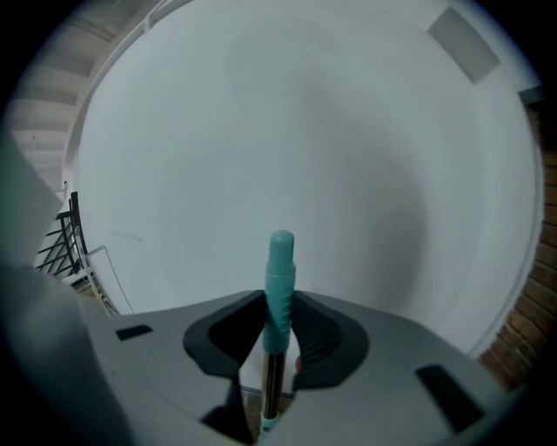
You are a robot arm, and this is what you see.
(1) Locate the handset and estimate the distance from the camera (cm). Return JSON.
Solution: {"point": null, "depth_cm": null}
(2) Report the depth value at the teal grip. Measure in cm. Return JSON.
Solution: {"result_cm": 9.7}
